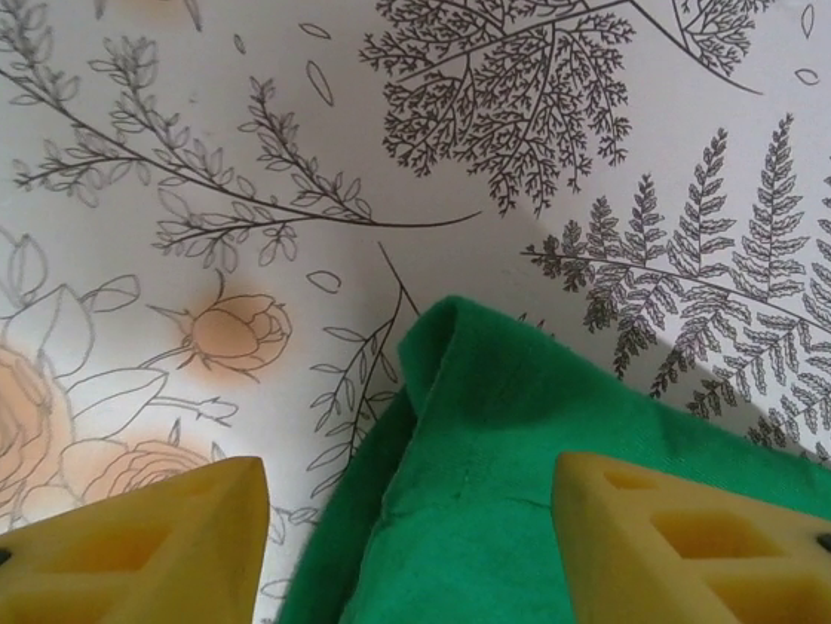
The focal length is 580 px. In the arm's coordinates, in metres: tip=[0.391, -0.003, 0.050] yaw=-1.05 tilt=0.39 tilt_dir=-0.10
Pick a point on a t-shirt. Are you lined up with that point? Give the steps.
T-shirt: at (514, 403)
Going straight down, the gripper lands at: (374, 407)
Offset right in the picture ≈ 0.026 m
Offset up in the picture ≈ 0.003 m
Picture right, in the arm's axes = (cos(yaw), sin(yaw)) = (cos(-1.05), sin(-1.05)) = (0.498, -0.867)
Picture up, in the arm's axes = (-sin(yaw), cos(yaw)) = (0.867, 0.498)
Move = offset right × picture right + offset up × picture up = 0.026 × (0.498, -0.867) + 0.003 × (0.867, 0.498) = (0.016, -0.021) m
Target = tip + move = (0.391, -0.003) + (0.016, -0.021) = (0.407, -0.024) m
Distance to move = √(0.016² + (-0.021)²) = 0.026 m
Lined up (within 0.02 m)? 0.026 ≥ 0.02, so no
